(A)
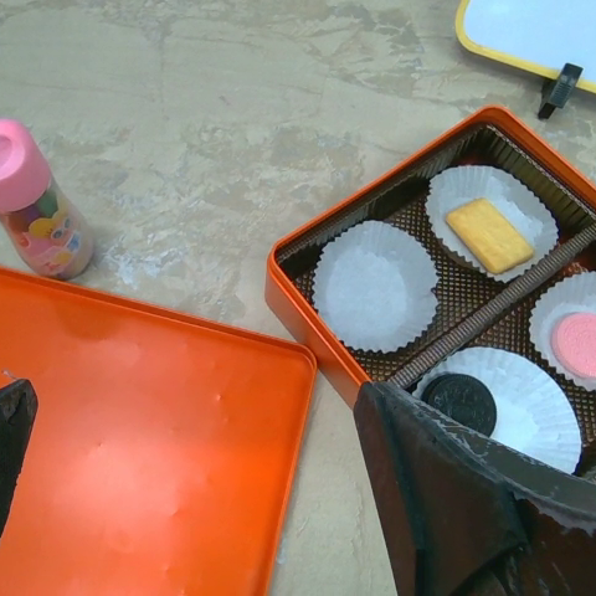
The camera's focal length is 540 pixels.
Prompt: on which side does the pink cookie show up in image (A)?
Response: right

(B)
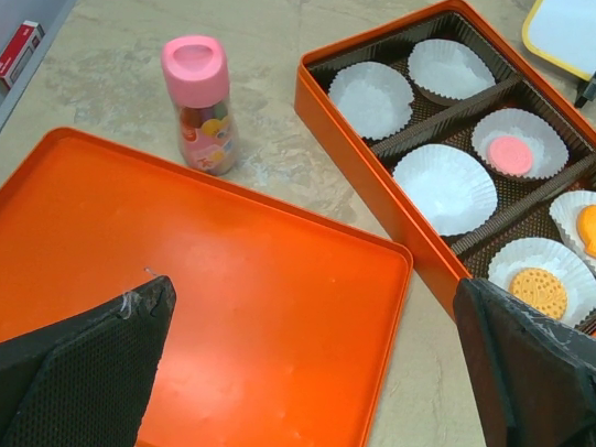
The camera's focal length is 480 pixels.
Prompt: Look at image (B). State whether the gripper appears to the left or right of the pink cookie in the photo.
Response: left

